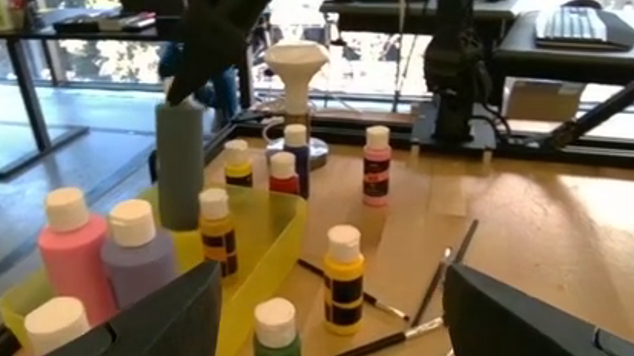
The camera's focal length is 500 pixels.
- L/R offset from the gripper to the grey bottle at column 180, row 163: left by 12.0 centimeters
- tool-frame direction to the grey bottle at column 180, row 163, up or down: down
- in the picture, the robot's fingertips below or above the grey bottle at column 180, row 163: below
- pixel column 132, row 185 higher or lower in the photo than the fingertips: higher
